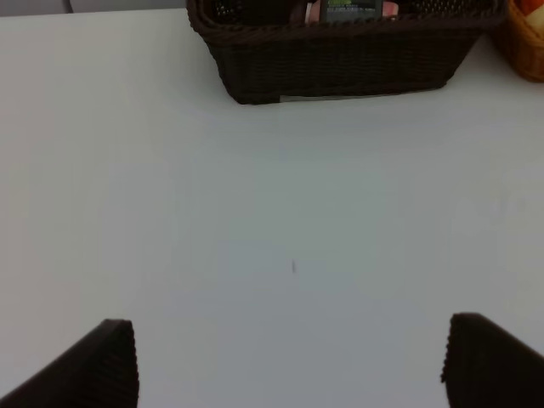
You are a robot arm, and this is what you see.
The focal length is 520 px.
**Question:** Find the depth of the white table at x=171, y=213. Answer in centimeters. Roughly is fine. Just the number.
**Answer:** 46

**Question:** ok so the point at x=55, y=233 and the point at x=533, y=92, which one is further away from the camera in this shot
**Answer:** point at x=533, y=92

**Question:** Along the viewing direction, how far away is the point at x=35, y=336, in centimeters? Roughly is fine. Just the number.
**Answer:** 40

